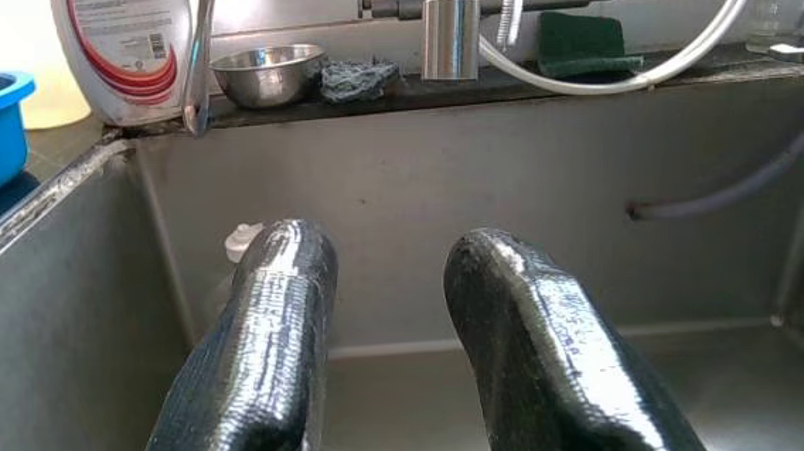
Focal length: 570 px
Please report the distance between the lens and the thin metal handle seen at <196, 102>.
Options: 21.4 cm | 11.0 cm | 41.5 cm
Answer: 41.5 cm
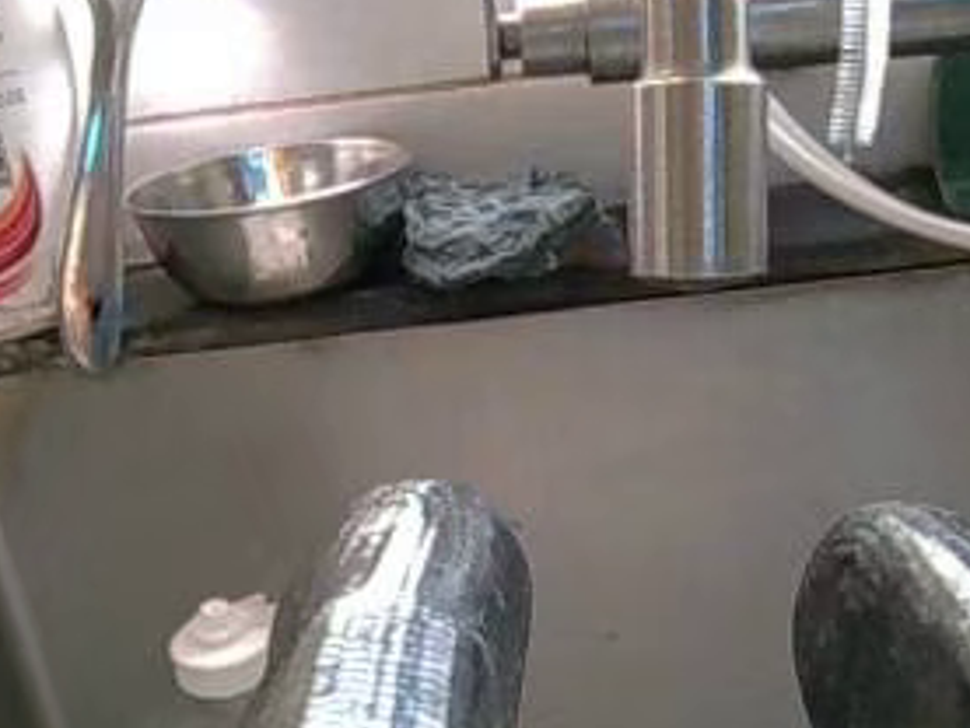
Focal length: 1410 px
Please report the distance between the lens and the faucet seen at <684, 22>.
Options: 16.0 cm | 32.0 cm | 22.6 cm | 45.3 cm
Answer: 22.6 cm
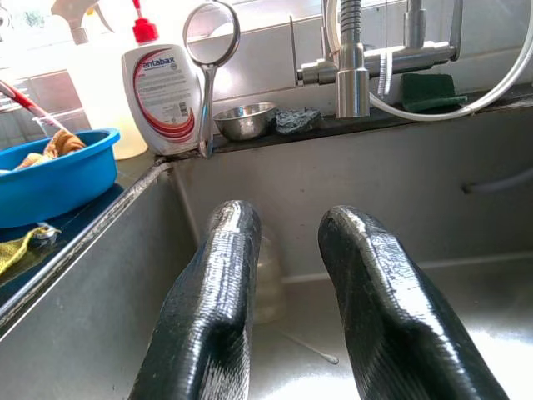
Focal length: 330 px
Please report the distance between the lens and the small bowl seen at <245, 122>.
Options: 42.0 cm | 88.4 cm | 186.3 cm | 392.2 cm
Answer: 42.0 cm
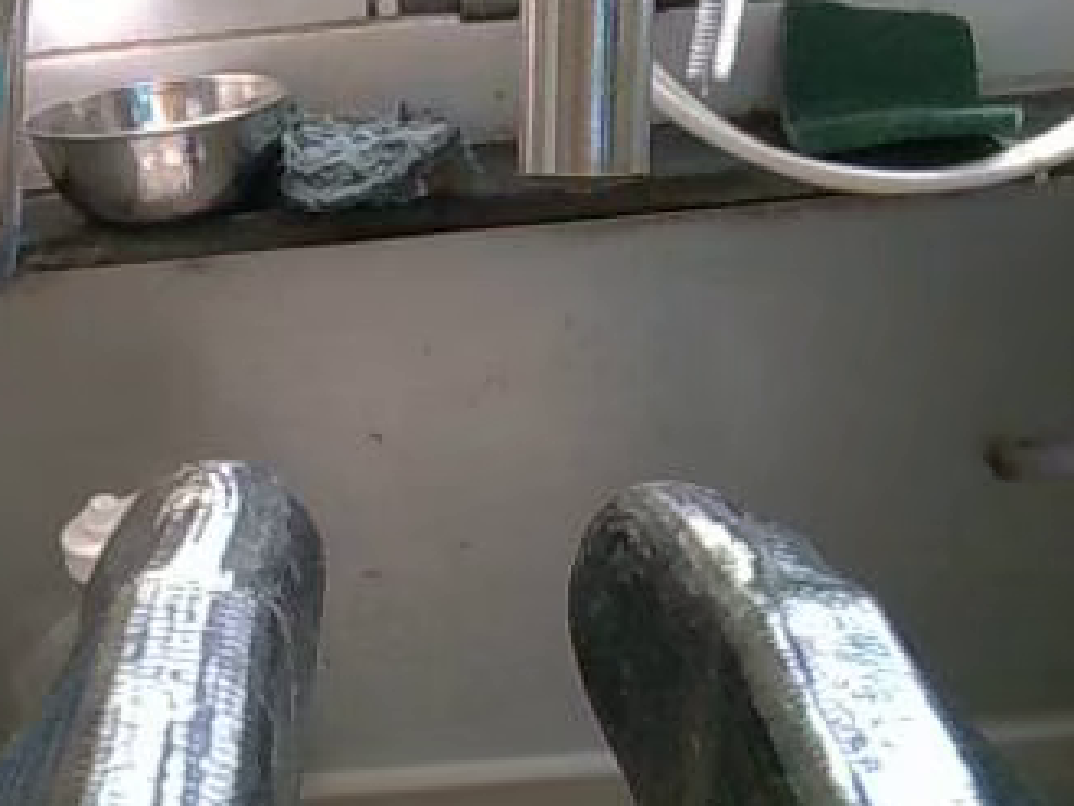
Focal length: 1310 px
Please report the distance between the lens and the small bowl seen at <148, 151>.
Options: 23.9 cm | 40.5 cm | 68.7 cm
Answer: 40.5 cm
